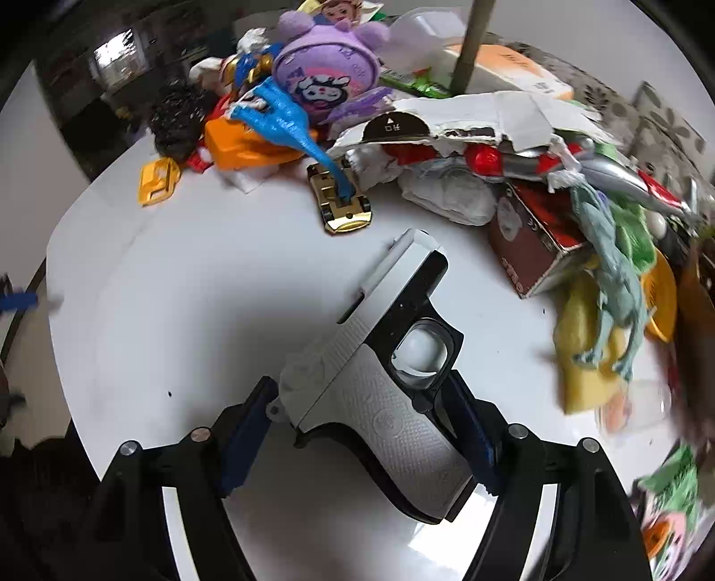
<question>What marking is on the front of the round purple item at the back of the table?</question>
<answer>A cartoon character face</answer>
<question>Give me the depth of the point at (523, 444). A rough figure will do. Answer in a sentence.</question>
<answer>The point at (523, 444) lies at roughly 7 centimeters from the camera.</answer>
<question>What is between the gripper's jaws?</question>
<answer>A gray and black toy-like pistol is between the gripper's jaws.</answer>
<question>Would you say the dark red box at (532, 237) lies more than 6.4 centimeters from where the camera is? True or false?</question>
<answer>True.</answer>
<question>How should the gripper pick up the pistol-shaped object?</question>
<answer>Grip it gently around the handle, keep clear of the trigger, and lift it slowly.</answer>
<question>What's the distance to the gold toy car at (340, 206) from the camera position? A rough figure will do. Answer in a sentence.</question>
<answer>The depth of the gold toy car at (340, 206) is 18 centimeters.</answer>
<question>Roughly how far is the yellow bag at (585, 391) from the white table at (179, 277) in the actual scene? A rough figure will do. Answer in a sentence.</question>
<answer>The distance separating the yellow bag at (585, 391) and the white table at (179, 277) is roughly 29 centimeters.</answer>
